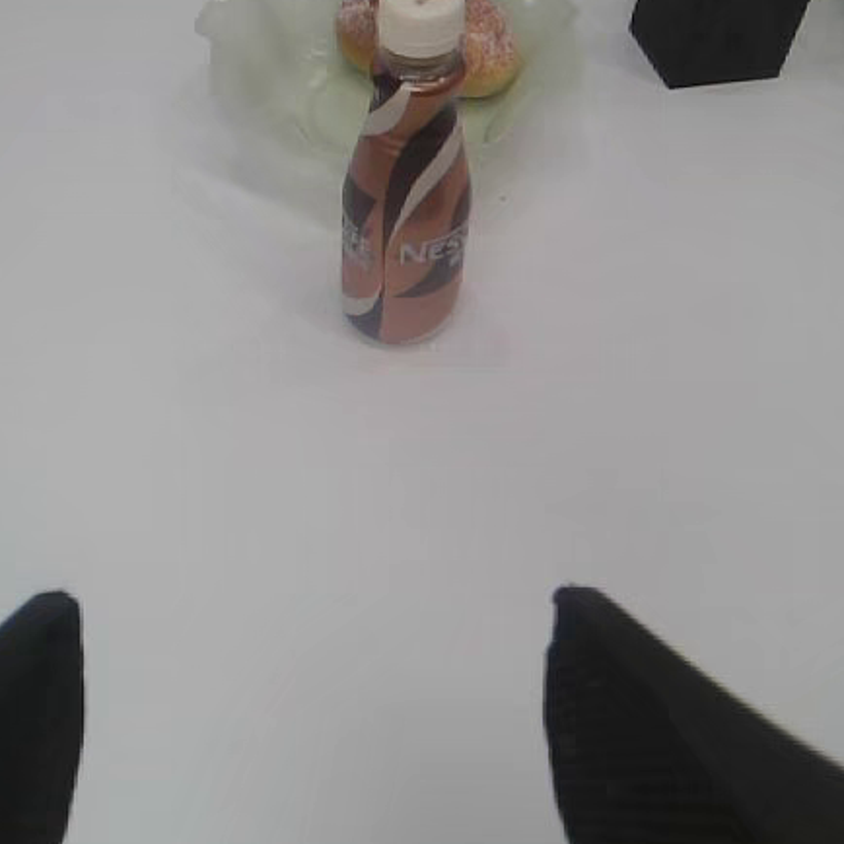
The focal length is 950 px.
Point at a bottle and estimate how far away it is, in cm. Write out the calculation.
Pixel: (407, 187)
Opposite edges: (351, 156), (468, 159)
Size in the image = √((468 - 351)² + (159 - 156)²) = 117 px
Real size ≈ 4.9 cm
Depth = focal length · real size / size in the image = 950 · 4.9 / 117 = 39.8 cm
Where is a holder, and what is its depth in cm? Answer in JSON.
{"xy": [722, 18], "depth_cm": 55.6}
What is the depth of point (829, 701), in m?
0.354
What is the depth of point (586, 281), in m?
0.489
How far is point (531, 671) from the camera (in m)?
0.361
